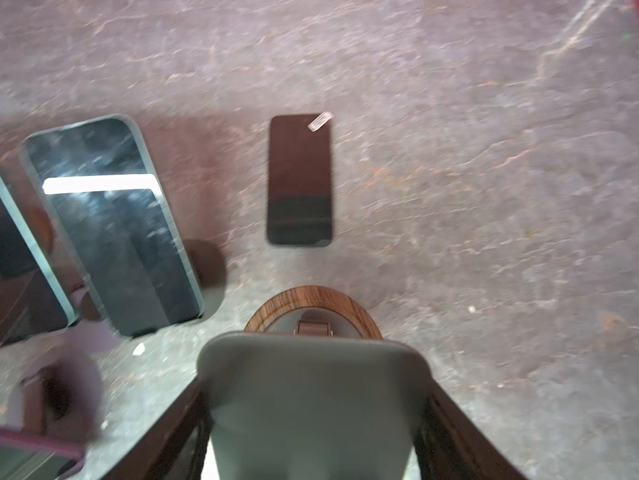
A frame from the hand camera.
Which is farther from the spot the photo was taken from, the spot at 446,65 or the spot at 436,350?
The spot at 446,65

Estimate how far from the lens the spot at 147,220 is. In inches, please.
7.2 inches

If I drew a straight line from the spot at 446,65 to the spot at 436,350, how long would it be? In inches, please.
12.5 inches

